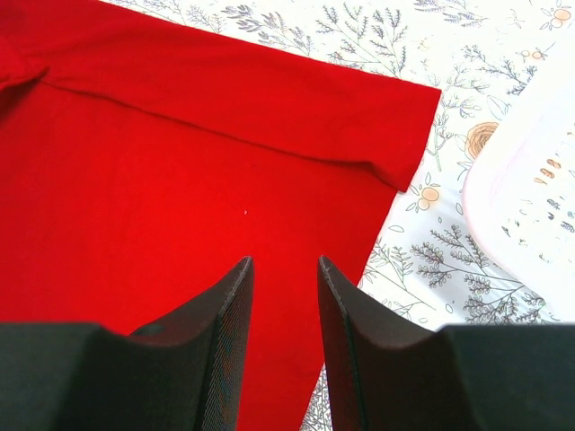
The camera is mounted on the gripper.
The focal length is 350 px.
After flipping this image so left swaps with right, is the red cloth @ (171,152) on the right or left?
right
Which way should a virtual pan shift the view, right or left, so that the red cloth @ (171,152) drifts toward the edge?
right
